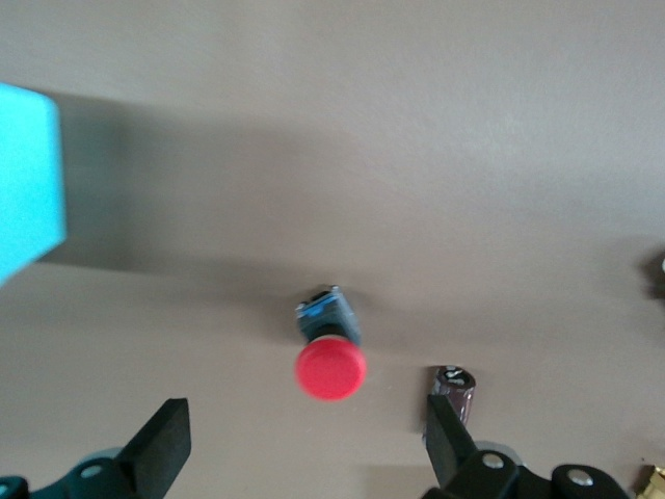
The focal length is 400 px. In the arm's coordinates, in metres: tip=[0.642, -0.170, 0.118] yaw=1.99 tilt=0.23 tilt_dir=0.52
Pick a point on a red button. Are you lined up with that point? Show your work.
Red button: at (330, 366)
Spot straight below the gripper: (315, 309)
Error right in the picture ≈ 0.009 m
Error up in the picture ≈ -0.015 m
Picture right, in the arm's axes = (cos(yaw), sin(yaw)) = (cos(1.99), sin(1.99)) = (-0.407, 0.913)
Picture up, in the arm's axes = (-sin(yaw), cos(yaw)) = (-0.913, -0.407)
Move = error right × picture right + error up × picture up = 0.009 × (-0.407, 0.913) + (-0.015) × (-0.913, -0.407) = (0.010, 0.014) m
New position = tip + move = (0.642, -0.170) + (0.010, 0.014) = (0.652, -0.156) m
Length of the move = √(0.010² + 0.014²) = 0.017 m
Lined up (within 0.02 m)? 0.017 < 0.02, so yes
